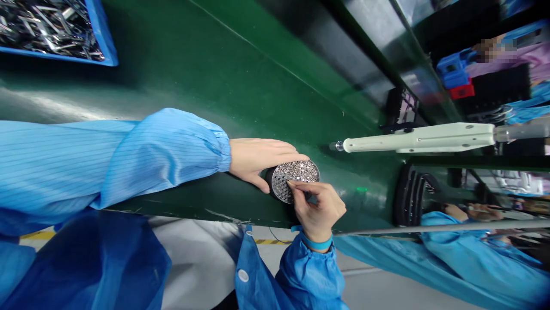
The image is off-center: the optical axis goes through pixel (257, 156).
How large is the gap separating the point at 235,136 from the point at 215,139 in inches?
3.10

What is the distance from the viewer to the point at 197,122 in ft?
0.56

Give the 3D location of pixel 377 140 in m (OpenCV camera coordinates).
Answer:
(0.186, -0.033, 0.213)

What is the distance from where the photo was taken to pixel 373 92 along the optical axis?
0.44 meters

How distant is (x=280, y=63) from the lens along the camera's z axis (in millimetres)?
279

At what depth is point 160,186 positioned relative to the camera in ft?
0.54

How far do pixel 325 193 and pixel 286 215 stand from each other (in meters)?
0.12

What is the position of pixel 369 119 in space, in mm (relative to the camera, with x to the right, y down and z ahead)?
(338, -147, 413)

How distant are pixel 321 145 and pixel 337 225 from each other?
0.27 metres

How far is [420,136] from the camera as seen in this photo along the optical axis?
17.5 centimetres

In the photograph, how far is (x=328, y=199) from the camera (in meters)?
0.20

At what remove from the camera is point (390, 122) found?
1.508 feet

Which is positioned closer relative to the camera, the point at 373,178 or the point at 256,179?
the point at 256,179

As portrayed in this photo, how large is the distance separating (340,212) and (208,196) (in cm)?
19.5

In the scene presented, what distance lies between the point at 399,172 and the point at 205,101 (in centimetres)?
70.7

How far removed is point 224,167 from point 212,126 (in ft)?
0.24

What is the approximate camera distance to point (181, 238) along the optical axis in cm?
25.3

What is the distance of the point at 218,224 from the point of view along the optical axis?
1.118ft

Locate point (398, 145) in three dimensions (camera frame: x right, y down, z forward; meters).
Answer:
(0.198, -0.020, 0.191)
